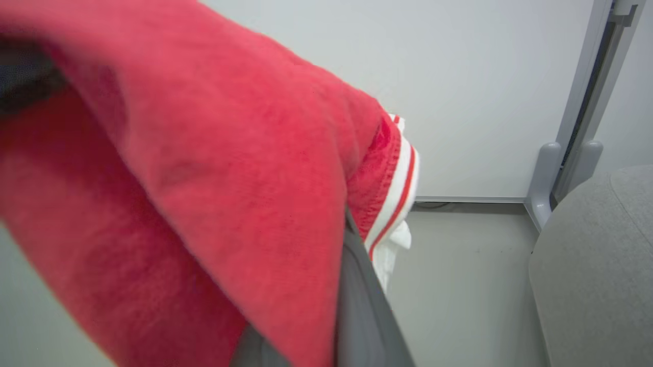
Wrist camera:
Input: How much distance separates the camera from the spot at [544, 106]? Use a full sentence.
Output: The distance from the camera to the spot at [544, 106] is 19.3 inches.
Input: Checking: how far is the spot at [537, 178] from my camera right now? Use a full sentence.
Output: The estimated depth of the spot at [537, 178] from the camera is 22.9 inches.
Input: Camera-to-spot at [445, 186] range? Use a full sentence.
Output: The range from the camera to the spot at [445, 186] is 26.3 inches.
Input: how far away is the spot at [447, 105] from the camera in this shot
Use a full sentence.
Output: The distance between the lens and the spot at [447, 105] is 21.5 inches.
